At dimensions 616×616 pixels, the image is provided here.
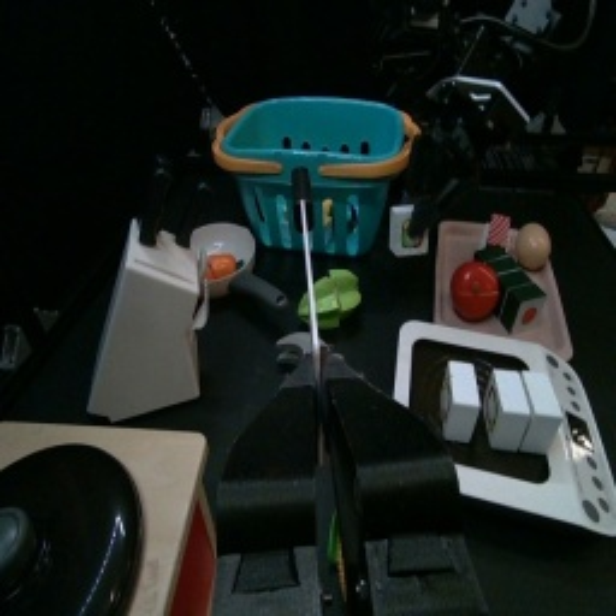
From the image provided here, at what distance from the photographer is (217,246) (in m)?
0.606

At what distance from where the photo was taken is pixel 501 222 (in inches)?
21.31
